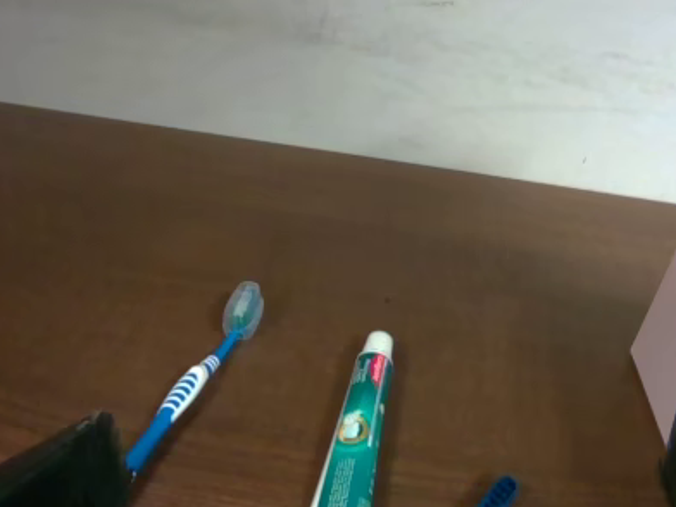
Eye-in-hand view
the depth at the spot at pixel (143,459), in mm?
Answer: Roughly 278 mm
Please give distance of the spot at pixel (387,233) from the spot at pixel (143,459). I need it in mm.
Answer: Roughly 274 mm
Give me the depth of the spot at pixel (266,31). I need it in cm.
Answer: Roughly 58.0 cm
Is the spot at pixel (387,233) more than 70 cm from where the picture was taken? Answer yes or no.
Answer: No
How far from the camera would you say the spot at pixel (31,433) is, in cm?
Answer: Roughly 29.7 cm
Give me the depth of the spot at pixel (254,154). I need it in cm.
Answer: Roughly 61.1 cm
